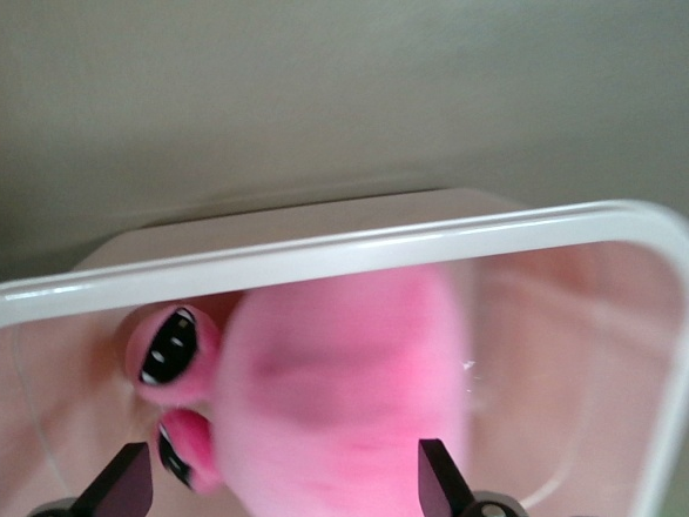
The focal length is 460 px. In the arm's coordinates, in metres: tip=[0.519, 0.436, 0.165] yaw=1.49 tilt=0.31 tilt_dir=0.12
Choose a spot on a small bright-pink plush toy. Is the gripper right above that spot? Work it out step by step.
Small bright-pink plush toy: pixel (349, 398)
Where the gripper would land: (284, 380)
Error right in the image ≈ 0.028 m
Error up in the image ≈ -0.007 m
Image right, in the arm's axes = (cos(yaw), sin(yaw)) = (cos(1.49), sin(1.49)) = (0.081, 0.997)
Image up, in the arm's axes = (-sin(yaw), cos(yaw)) = (-0.997, 0.081)
Move = error right * image right + error up * image up = 0.028 * (0.081, 0.997) + (-0.007) * (-0.997, 0.081) = (0.009, 0.027) m
Target = tip + move = (0.519, 0.436) + (0.009, 0.027) = (0.528, 0.463) m
Length of the move = sqrt(0.009^2 + 0.027^2) = 0.028 m
Lined up (within 0.02 m)? 0.028 >= 0.02, so no
